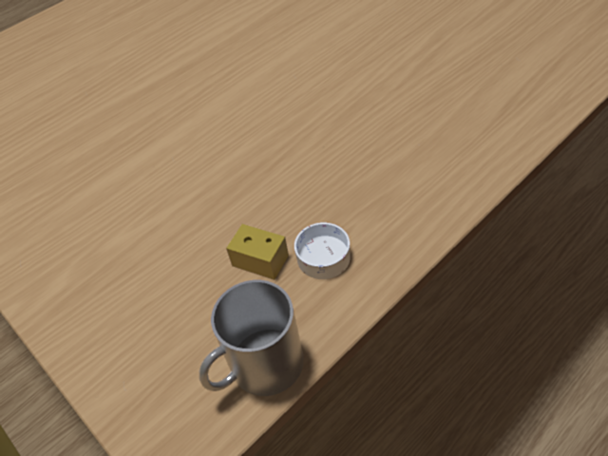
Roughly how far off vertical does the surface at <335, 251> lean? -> 90°.
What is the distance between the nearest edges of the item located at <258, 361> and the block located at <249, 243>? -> 7 centimetres.
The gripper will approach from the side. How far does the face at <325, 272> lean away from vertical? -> 1°.
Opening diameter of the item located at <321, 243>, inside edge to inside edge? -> 7 centimetres.
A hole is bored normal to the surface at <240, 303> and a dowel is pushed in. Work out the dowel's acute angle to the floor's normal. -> 90°.
